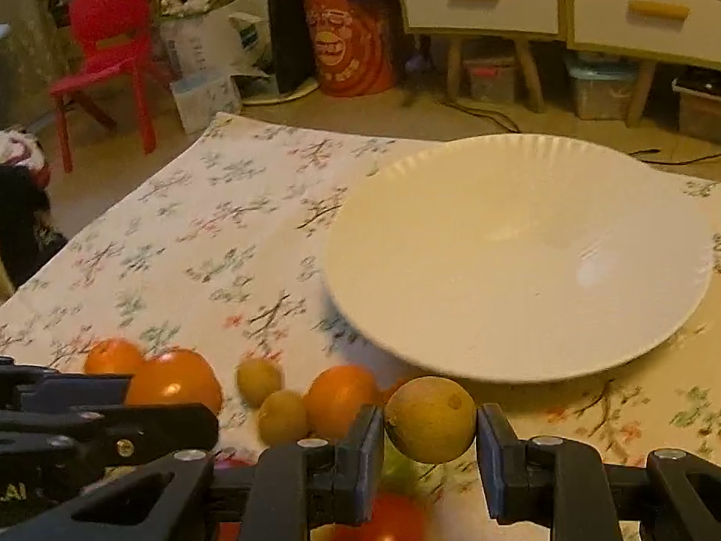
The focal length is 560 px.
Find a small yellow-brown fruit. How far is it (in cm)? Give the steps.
Pixel: (431, 418)
Opposite edges: (422, 463), (436, 377)
Size in pixels = √((436 - 422)² + (463 - 377)²) = 87 px
Physical size ≈ 2.2 cm
Distance = focal length × physical size / size in pixels = 560 × 2.2 / 87 = 14.2 cm
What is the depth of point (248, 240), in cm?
38.6
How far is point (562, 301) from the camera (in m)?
0.298
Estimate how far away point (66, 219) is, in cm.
115.6
